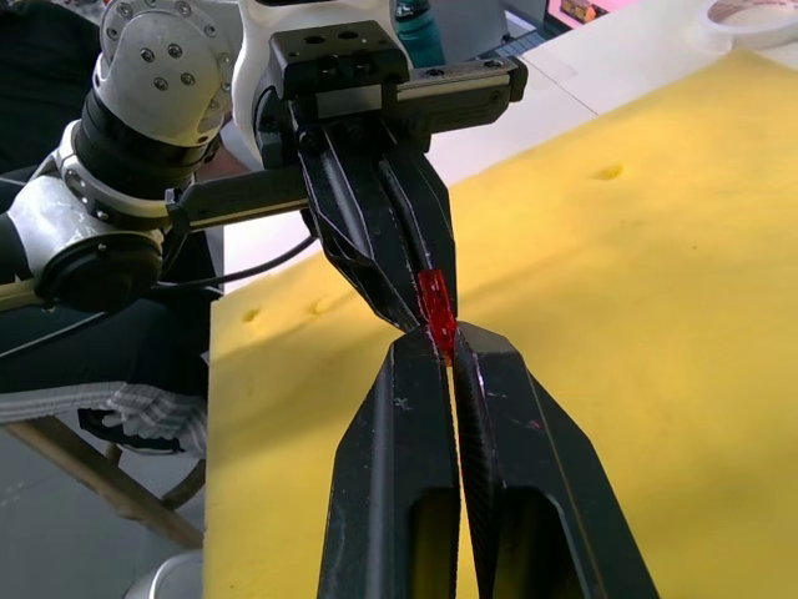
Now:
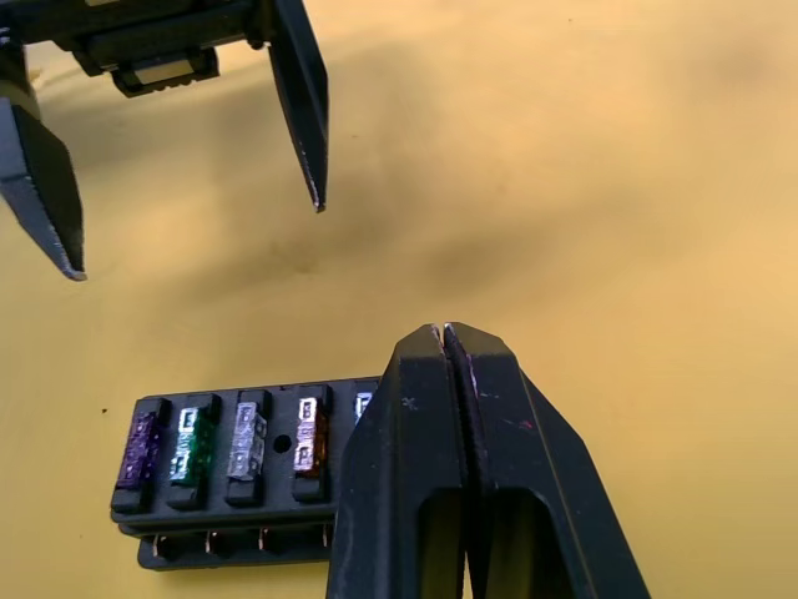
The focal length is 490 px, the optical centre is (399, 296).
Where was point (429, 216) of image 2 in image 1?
[612, 461]
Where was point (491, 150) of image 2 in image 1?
[655, 387]
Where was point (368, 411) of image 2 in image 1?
on the gripper
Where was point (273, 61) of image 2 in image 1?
hidden
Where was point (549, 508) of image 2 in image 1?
on the gripper
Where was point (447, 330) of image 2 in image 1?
on the gripper
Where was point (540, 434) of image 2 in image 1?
on the gripper
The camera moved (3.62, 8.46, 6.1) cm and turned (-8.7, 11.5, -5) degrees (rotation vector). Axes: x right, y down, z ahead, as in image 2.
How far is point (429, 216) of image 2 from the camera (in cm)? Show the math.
Match in image 1: (612, 461)
Lens distortion: small
Corrected for the turn = (612, 461) rotated by (8.7, -11.5, 5) degrees = (487, 386)
Shift in y = 386 - 216 = 170 px
Pixels from centre = 386 - 296 = 90 px
Depth = (focal length * move down - pixels from centre * move ahead) / shift = (490 * 8.46 - 90 * 6.1) / 170 = (4145.4 - 549) / 170 = 3596.4 / 170 = 21.2 cm
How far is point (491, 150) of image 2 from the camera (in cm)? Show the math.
Match in image 1: (655, 387)
Lens distortion: small
Corrected for the turn = (655, 387) rotated by (8.7, -11.5, 5) degrees = (532, 323)
Shift in y = 323 - 150 = 173 px
Pixels from centre = 323 - 296 = 27 px
Depth = (focal length * move down - pixels from centre * move ahead) / shift = (490 * 8.46 - 27 * 6.1) / 173 = (4145.4 - 164.7) / 173 = 3980.7 / 173 = 23.0 cm
